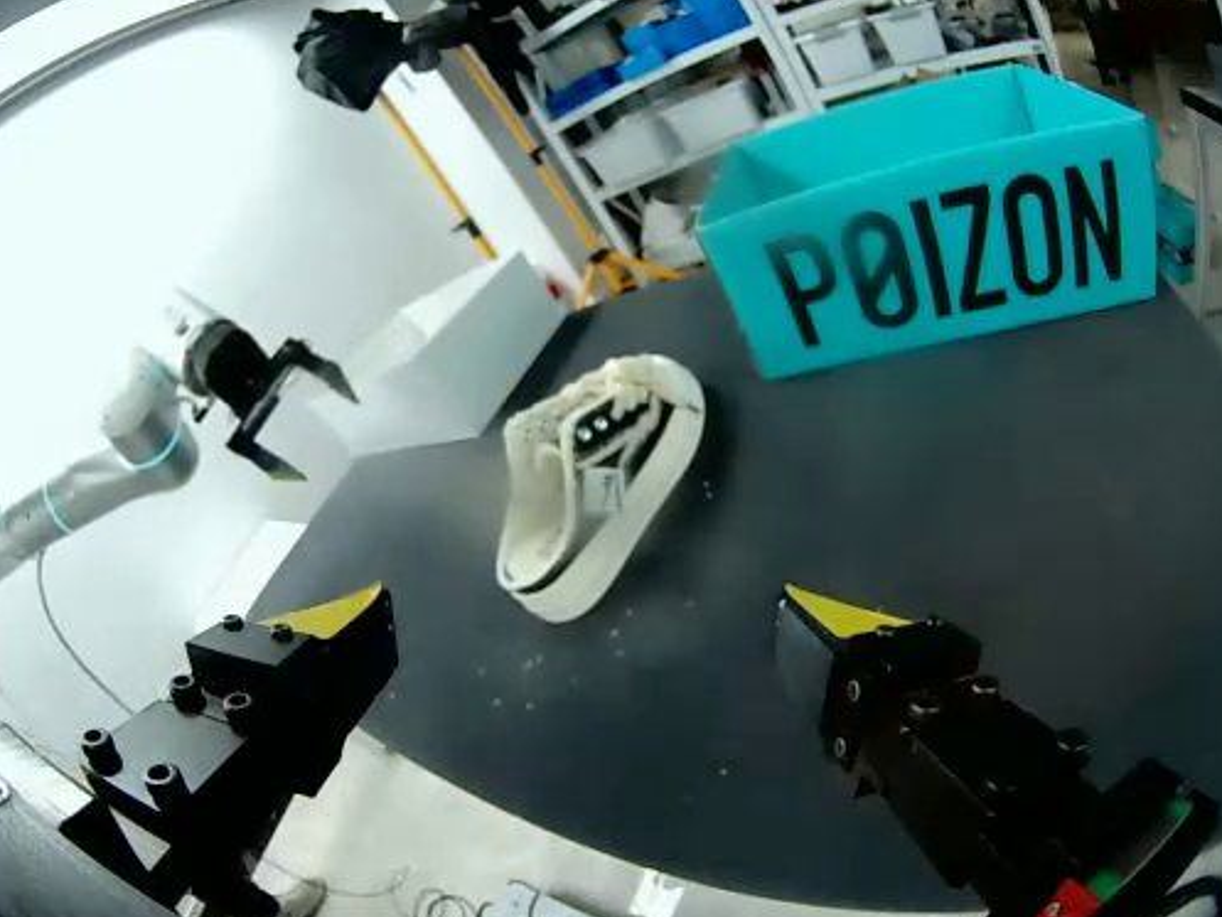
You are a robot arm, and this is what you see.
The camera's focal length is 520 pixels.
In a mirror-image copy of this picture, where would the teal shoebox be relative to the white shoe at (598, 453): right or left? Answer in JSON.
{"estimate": "left"}
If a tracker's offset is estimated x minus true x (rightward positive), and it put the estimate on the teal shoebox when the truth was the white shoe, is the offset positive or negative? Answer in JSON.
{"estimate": "positive"}
